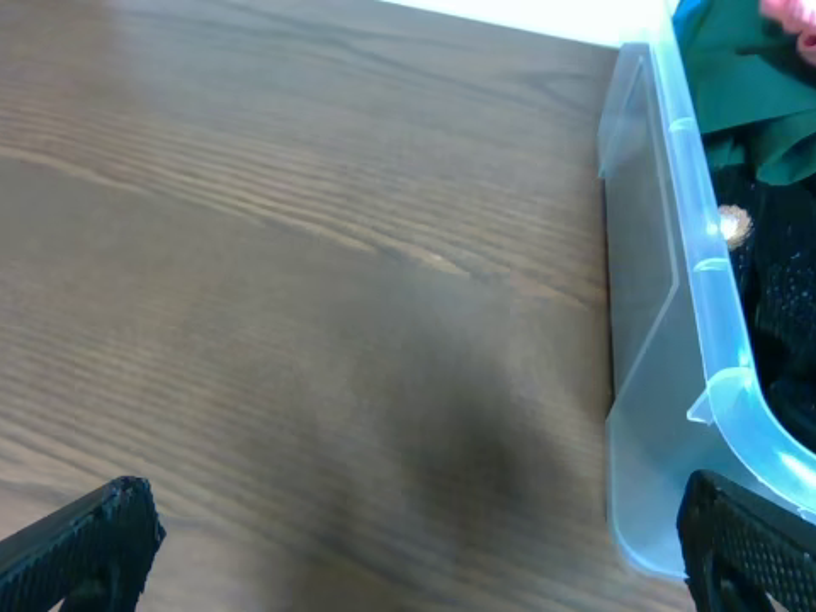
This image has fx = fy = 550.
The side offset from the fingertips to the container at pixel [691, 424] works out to 4 inches right.
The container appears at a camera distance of 7 inches.
